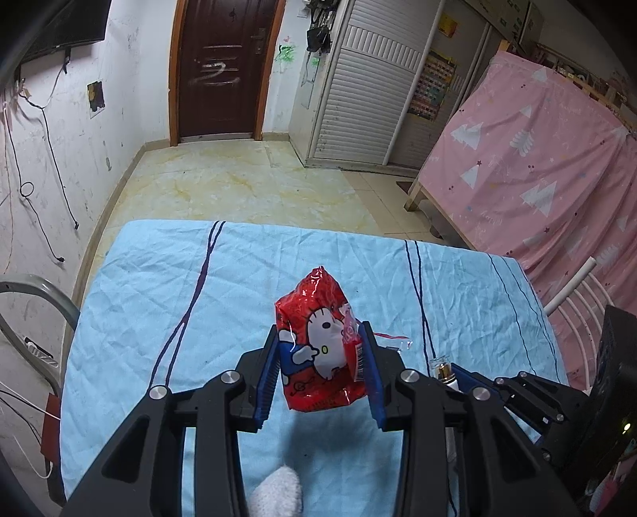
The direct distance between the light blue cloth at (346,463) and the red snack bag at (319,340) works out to 10 cm.
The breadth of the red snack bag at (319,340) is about 4 cm.
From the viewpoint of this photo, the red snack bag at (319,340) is 10 cm away.
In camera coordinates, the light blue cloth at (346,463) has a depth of 12 cm.
